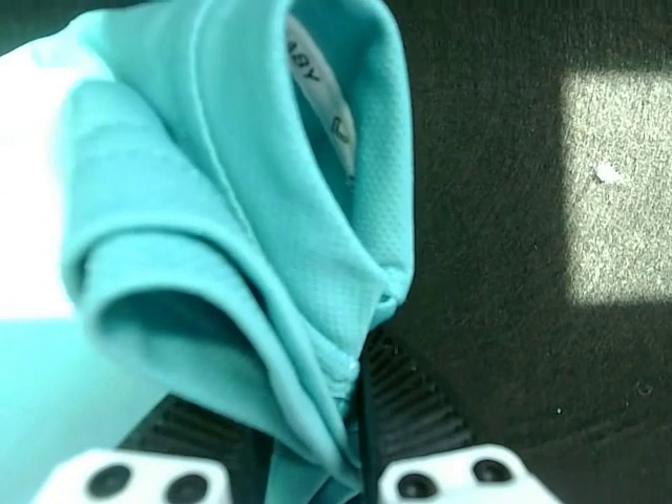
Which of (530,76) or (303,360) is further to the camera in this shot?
(530,76)

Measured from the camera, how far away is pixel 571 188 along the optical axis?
0.559 ft

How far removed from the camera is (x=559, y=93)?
169mm

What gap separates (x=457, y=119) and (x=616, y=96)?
0.061m

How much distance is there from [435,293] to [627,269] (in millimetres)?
72

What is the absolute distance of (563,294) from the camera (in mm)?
171

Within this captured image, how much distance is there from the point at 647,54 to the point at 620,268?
0.079m

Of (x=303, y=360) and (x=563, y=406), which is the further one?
(x=563, y=406)

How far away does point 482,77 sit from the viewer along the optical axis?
0.538 ft

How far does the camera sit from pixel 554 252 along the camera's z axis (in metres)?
0.170

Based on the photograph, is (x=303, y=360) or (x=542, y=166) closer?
(x=303, y=360)

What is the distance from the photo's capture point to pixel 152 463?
0.256 ft

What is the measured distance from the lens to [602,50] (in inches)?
6.73

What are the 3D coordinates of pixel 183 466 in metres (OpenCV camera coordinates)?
(-0.024, 0.036, 0.078)

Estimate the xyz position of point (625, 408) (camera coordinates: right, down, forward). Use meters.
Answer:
(0.108, 0.060, 0.175)

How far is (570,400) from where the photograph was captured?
0.172 m

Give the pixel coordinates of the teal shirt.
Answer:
(211,210)
